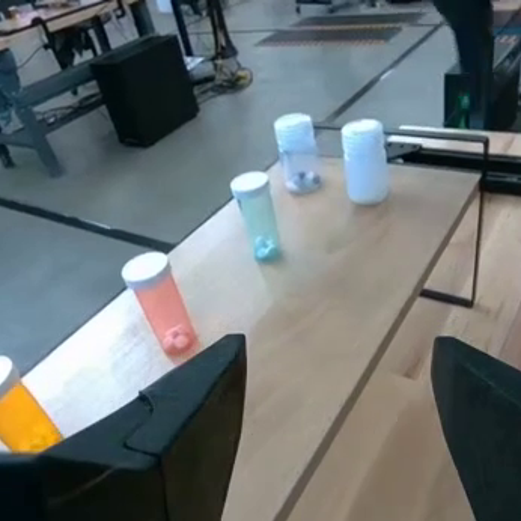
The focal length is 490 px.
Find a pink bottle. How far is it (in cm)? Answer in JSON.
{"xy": [148, 279], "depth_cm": 26.3}
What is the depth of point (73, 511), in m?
0.037
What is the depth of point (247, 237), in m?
0.394
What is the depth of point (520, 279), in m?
0.514
